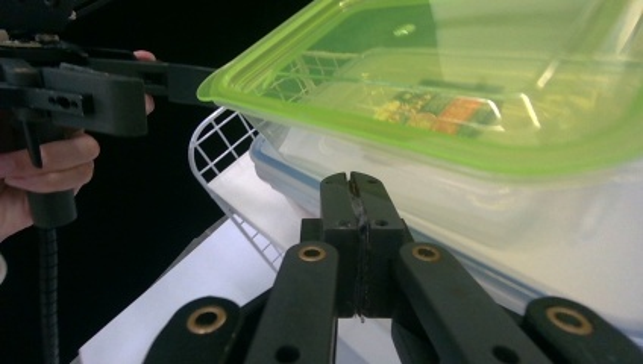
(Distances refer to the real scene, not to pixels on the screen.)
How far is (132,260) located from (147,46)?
69.8 cm

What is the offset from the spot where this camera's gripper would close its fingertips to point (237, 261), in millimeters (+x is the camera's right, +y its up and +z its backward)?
(-139, -118, -399)

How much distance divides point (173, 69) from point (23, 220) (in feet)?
0.474

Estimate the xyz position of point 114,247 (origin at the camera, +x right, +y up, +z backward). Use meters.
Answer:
(-0.662, -0.213, -1.051)

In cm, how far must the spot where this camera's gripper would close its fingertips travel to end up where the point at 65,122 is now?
12.3

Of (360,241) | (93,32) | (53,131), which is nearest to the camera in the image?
(360,241)

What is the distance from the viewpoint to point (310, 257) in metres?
0.069

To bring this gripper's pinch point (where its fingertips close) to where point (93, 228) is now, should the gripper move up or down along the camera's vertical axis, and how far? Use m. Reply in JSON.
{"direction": "down", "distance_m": 0.134}

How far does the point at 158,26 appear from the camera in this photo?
1006 mm

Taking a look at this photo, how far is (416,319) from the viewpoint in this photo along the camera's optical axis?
65 mm

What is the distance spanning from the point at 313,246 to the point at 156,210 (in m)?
1.157

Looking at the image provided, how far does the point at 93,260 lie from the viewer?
1.024 metres

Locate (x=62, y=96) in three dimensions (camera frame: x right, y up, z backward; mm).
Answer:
(-103, 34, -131)

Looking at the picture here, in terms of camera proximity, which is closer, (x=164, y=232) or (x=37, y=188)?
(x=37, y=188)

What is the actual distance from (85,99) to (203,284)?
0.425 meters

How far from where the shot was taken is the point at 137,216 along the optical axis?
106.0 cm

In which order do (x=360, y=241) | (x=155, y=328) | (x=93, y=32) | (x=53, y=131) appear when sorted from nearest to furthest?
(x=360, y=241) < (x=53, y=131) < (x=155, y=328) < (x=93, y=32)

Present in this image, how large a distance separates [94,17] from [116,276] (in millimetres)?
802

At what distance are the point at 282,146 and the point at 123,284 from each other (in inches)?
47.65

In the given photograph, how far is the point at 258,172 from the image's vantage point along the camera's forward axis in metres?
0.191

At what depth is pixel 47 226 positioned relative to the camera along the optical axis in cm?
21.1

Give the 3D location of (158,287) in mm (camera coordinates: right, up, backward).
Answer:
(-262, -171, -530)

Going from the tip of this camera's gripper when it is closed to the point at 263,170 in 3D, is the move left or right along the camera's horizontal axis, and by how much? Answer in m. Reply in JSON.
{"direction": "left", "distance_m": 0.041}

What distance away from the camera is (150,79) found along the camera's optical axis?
209 mm

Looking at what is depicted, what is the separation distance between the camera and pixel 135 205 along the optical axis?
1.040 m

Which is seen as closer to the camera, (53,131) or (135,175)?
(53,131)
